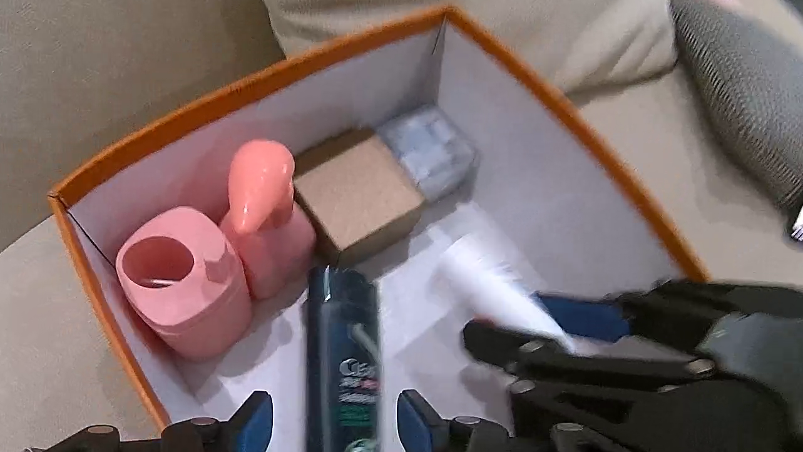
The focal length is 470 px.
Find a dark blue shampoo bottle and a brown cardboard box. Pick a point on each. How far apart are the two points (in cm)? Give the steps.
Dark blue shampoo bottle: pixel (342, 336), depth ≈ 21.4 cm
Brown cardboard box: pixel (361, 198), depth ≈ 23.4 cm
Difference across the image ≈ 6.7 cm
Depth difference = 23.4 − 21.4 = 2.0 cm
Distance = √(difference across the image² + depth difference²) = √(6.7² + 2.0²) = 7.0 cm
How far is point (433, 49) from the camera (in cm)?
23.5
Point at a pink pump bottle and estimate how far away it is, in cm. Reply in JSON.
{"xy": [264, 211], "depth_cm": 18.3}
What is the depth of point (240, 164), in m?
0.182
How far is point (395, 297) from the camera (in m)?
0.262
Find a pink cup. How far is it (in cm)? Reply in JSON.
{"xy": [183, 292], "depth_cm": 18.7}
